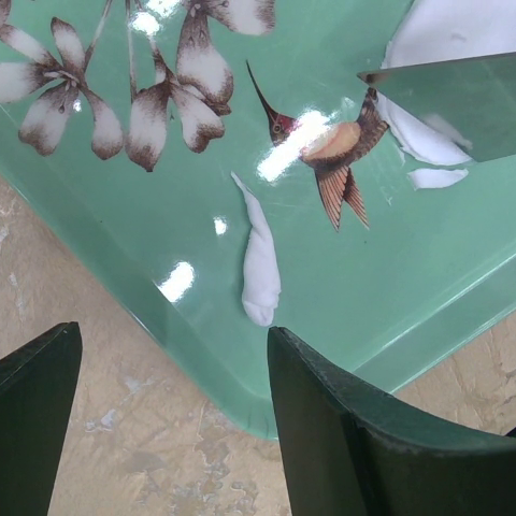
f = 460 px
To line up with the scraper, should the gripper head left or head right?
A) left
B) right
B
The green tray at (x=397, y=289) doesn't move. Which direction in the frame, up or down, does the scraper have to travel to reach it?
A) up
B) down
B
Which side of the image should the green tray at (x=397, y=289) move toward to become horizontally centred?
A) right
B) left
B
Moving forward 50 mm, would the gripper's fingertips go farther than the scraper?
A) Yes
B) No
B
